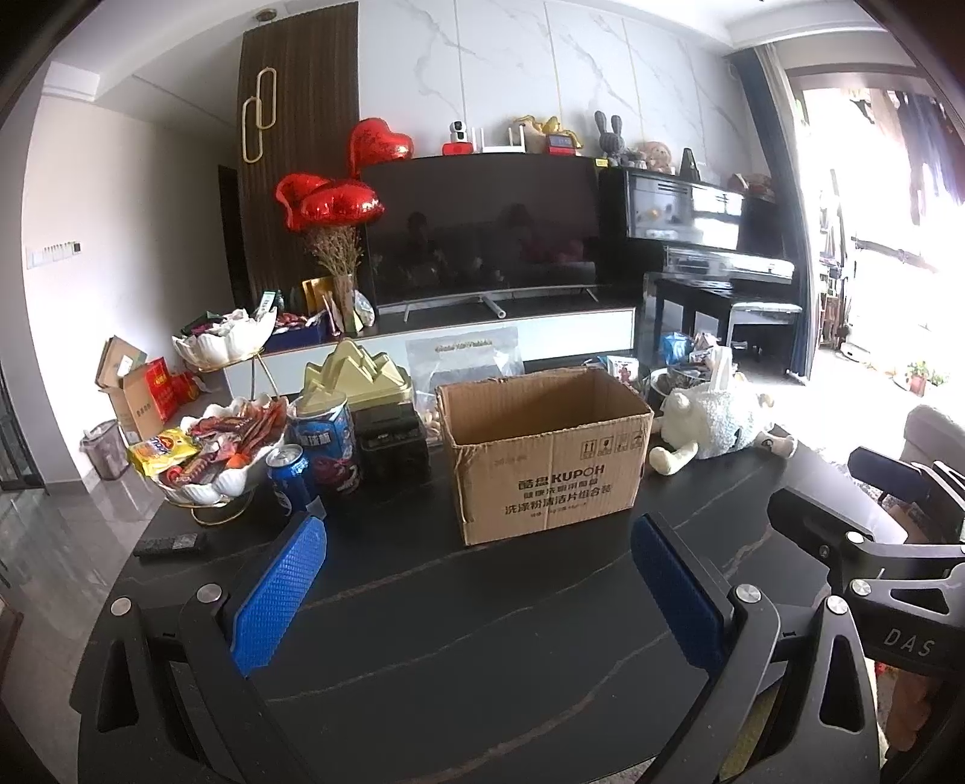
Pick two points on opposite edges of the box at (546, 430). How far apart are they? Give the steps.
True size ~ 20.8 cm
Opposite edges: (536, 373), (565, 525)
Apparent size = sqrt((565 - 536)**2 + (525 - 373)**2) = 155 px
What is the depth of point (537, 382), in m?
0.506
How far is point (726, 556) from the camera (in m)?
0.356
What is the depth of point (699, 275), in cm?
150.1
